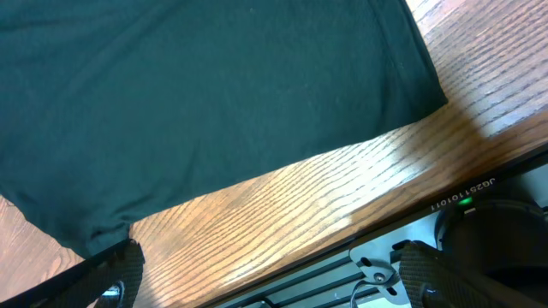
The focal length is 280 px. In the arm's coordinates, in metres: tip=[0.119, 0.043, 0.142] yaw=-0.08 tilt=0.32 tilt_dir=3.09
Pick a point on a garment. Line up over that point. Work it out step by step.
Garment: pixel (172, 97)
Spot straight below the gripper: (332, 120)
Error right in the image ≈ -0.158 m
Error up in the image ≈ 0.005 m
Image right, in the arm's axes = (cos(yaw), sin(yaw)) = (cos(-0.08), sin(-0.08)) = (0.997, -0.080)
Image up, in the arm's axes = (-sin(yaw), cos(yaw)) = (0.080, 0.997)
Move = error right × image right + error up × image up = -0.158 × (0.997, -0.080) + 0.005 × (0.080, 0.997) = (-0.157, 0.018) m
Goal = tip + move = (0.119, 0.043) + (-0.157, 0.018) = (-0.038, 0.061) m
Distance to move = √((-0.157)² + 0.018²) = 0.158 m
Lined up to begin with (within 0.02 m)? 0.158 ≥ 0.02, so no
